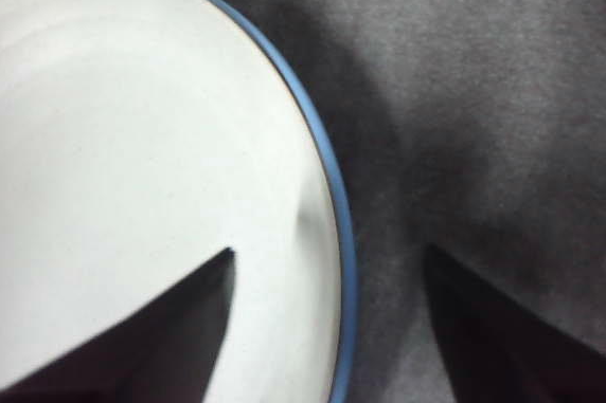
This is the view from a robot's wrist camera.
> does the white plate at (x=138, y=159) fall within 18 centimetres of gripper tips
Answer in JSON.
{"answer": true}
